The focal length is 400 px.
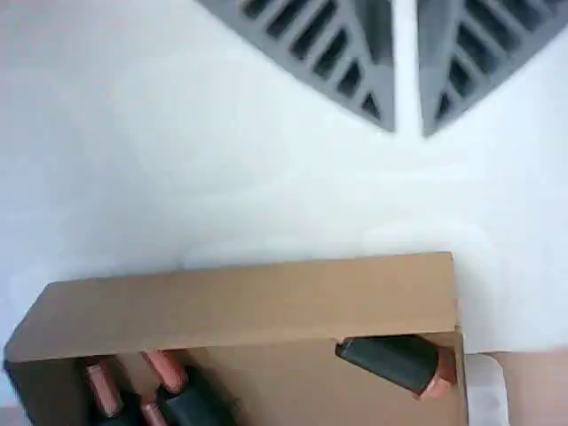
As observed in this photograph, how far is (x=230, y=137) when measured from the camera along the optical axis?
190mm

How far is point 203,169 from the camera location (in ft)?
0.648

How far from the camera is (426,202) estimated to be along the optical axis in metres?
0.190

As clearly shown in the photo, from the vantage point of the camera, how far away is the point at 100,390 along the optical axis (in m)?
0.216

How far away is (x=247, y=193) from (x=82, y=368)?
0.436 ft

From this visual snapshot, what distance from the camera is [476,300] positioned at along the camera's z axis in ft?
0.676

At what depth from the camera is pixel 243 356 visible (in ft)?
0.717

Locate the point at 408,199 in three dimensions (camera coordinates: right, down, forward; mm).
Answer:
(59, -7, 191)

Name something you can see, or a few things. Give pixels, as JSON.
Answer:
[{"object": "box", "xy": [249, 303]}]

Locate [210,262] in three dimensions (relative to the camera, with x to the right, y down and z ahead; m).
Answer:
(-0.039, 0.026, 0.215)

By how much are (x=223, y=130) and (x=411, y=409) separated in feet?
0.566

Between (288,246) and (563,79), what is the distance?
0.139 m

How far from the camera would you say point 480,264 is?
19.9 cm

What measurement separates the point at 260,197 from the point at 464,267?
0.108 m

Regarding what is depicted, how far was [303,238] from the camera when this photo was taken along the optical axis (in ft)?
0.669
